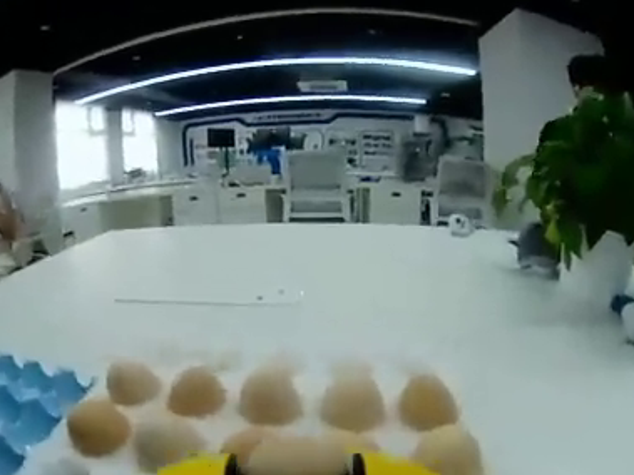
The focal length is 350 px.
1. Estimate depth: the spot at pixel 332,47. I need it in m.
Looks like 4.402 m.
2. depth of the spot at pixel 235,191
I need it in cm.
Approximately 266.1 cm.
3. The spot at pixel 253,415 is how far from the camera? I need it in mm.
It's about 196 mm away.
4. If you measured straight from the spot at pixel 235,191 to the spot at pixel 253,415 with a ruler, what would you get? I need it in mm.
It's about 2577 mm.
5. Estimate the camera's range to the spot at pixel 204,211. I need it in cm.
Estimated at 269.4 cm.
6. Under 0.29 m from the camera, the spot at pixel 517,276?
no
